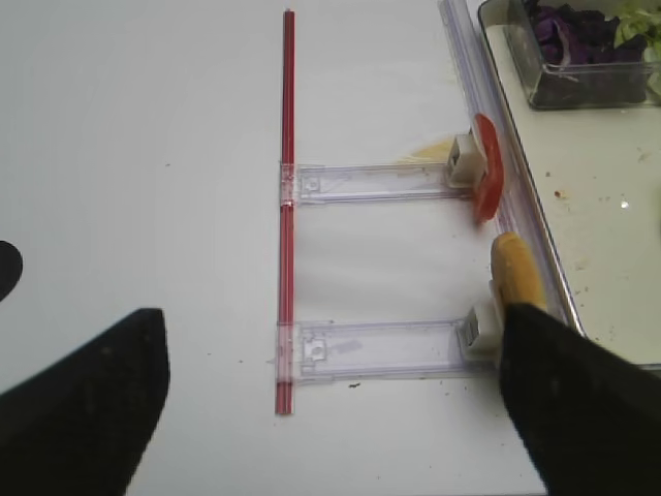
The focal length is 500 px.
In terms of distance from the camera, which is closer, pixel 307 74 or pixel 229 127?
pixel 229 127

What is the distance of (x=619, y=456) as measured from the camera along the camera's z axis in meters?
0.075

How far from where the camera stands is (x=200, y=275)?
365mm

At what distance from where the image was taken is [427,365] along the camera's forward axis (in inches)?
12.84

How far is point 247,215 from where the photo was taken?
1.287 feet

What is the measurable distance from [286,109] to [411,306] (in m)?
0.215

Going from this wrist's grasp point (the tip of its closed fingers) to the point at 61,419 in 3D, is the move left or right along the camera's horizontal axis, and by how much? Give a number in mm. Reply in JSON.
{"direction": "left", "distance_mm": 41}

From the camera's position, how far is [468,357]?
32.5cm

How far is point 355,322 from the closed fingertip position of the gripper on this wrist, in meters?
0.225

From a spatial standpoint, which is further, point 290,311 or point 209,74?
point 209,74

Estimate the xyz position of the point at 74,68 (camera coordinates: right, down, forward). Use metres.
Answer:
(-0.246, -0.149, 0.489)

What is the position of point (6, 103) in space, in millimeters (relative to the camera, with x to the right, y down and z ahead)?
(-296, -110, 464)

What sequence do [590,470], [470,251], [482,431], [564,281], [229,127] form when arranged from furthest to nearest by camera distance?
[229,127]
[470,251]
[564,281]
[482,431]
[590,470]

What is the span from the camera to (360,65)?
484 millimetres

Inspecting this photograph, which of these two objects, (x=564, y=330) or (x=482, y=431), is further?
(x=482, y=431)

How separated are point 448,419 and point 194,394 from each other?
0.517 ft

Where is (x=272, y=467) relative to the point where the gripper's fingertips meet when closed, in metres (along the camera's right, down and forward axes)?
(-0.036, 0.113, 0.175)

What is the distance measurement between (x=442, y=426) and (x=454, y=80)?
30.7 centimetres

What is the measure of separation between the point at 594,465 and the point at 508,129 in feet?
1.241

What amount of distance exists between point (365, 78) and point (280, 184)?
14.4cm

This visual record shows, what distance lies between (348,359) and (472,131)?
7.42 inches

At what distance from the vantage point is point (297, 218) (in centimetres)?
39.0

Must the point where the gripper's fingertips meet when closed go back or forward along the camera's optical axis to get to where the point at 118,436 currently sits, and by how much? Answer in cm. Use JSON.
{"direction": "back", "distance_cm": 2.6}

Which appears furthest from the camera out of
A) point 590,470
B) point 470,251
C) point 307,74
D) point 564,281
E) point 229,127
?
point 307,74

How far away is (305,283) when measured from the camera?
360 millimetres

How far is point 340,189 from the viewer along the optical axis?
40.4cm

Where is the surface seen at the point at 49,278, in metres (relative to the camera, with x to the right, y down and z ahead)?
(-0.203, 0.039, 0.366)
